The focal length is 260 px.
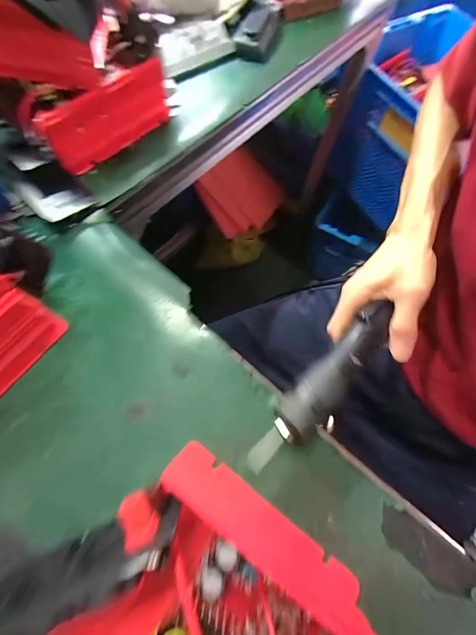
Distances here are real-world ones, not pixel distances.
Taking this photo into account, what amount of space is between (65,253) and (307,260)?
105.3cm

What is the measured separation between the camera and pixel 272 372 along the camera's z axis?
0.453 metres

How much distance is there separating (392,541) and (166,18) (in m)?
0.658

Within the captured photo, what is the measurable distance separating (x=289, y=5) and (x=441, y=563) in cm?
75.2

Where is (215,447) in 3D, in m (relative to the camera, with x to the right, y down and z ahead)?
(-0.019, 0.114, 0.229)

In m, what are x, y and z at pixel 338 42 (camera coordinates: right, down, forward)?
(0.172, -0.468, 0.442)

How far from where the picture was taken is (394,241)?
0.271m

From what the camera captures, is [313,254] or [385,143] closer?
[385,143]

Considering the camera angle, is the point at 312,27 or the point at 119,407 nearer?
the point at 119,407

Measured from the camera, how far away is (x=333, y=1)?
1.463ft

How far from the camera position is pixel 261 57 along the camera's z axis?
402 millimetres

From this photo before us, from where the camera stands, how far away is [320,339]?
0.451 metres

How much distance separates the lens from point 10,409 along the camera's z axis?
0.740 ft

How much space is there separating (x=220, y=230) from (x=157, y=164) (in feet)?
2.189

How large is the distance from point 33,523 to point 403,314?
0.341 meters

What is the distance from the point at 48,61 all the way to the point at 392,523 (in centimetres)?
51.7

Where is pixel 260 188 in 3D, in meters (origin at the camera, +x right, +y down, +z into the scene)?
(0.090, -0.507, 1.025)

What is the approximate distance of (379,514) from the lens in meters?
0.216

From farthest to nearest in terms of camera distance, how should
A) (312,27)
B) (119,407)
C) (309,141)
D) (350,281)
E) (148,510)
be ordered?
1. (309,141)
2. (312,27)
3. (350,281)
4. (119,407)
5. (148,510)

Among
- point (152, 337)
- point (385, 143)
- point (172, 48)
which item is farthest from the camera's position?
point (385, 143)

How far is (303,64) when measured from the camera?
1.325 feet

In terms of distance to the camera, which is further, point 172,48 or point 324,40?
point 324,40

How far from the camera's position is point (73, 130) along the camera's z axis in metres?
0.280
